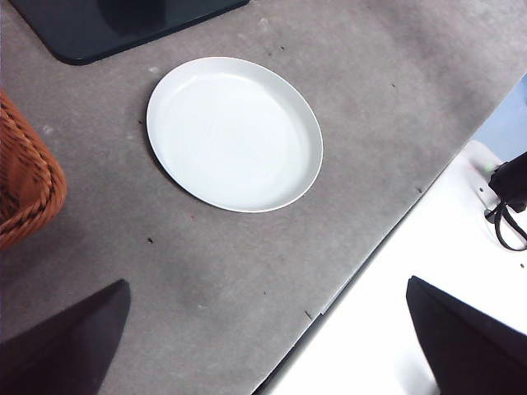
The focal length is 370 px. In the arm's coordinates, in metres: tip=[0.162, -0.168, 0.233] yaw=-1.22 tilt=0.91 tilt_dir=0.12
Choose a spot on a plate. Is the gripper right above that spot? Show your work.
Plate: at (235, 132)
Going straight down, the gripper lands at: (196, 361)
Error right in the picture ≈ 0.017 m
Error up in the picture ≈ 0.224 m
Picture right, in the arm's axes = (cos(yaw), sin(yaw)) = (cos(-1.22), sin(-1.22)) = (0.344, -0.939)
Picture up, in the arm's axes = (-sin(yaw), cos(yaw)) = (0.939, 0.344)
Move = error right × picture right + error up × picture up = 0.017 × (0.344, -0.939) + 0.224 × (0.939, 0.344) = (0.216, 0.061) m
Goal = tip + move = (0.162, -0.168) + (0.216, 0.061) = (0.378, -0.107) m
Length of the move = √(0.216² + 0.061²) = 0.224 m
Lined up (within 0.02 m)? 0.224 ≥ 0.02, so no
